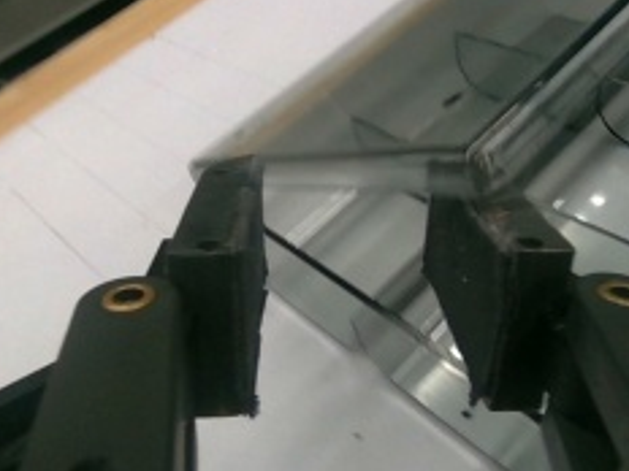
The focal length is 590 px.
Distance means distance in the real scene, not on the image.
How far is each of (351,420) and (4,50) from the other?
5.247ft

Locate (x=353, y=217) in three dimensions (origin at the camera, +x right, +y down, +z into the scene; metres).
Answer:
(0.014, -0.006, 0.214)

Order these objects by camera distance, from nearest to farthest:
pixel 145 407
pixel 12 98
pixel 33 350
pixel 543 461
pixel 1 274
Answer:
pixel 145 407 < pixel 543 461 < pixel 33 350 < pixel 1 274 < pixel 12 98

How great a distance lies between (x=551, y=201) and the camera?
7.71 inches

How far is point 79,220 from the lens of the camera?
255 millimetres

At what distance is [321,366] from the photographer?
178 millimetres

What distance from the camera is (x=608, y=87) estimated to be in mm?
209

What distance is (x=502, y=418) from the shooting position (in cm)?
15.3

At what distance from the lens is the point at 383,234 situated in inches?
8.09

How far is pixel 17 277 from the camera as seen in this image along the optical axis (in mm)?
242

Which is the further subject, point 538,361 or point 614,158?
point 614,158

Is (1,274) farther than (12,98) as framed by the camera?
No

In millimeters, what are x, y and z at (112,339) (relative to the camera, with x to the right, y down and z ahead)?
(-23, 12, 68)

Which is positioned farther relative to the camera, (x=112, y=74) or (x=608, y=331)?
(x=112, y=74)

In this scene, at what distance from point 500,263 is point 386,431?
9.5cm

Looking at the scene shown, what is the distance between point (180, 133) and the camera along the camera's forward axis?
27.9 cm

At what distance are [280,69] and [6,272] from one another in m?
0.157

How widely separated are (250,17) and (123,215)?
0.152 meters

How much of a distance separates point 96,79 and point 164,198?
5.02 inches

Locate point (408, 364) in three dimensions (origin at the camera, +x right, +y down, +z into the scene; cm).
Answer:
(2.7, 3.7, 17.0)

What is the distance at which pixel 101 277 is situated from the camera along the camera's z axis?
22.9 centimetres

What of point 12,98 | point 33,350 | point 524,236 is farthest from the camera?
point 12,98

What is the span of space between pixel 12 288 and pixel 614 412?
0.234 metres
